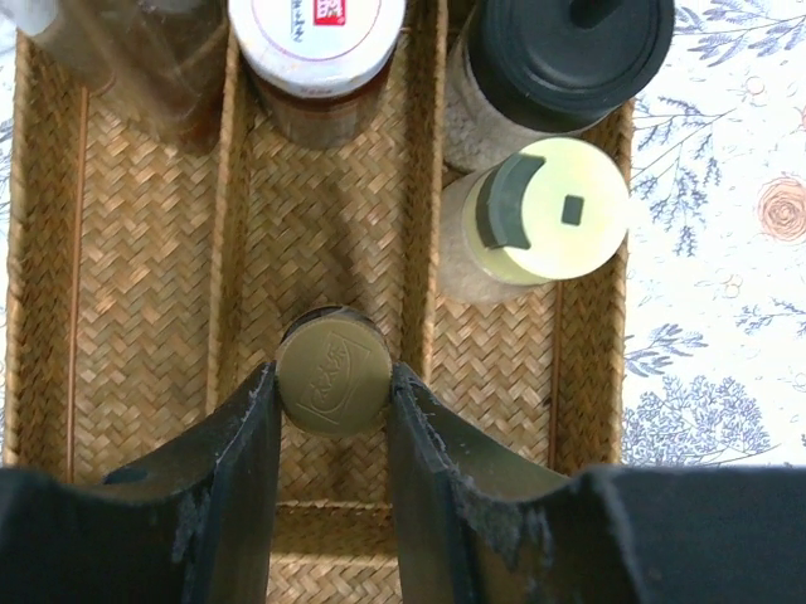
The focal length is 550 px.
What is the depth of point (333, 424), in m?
0.135
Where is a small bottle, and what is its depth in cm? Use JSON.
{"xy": [553, 59], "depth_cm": 17.3}
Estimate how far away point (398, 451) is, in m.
0.122
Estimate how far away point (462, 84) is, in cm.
20.7
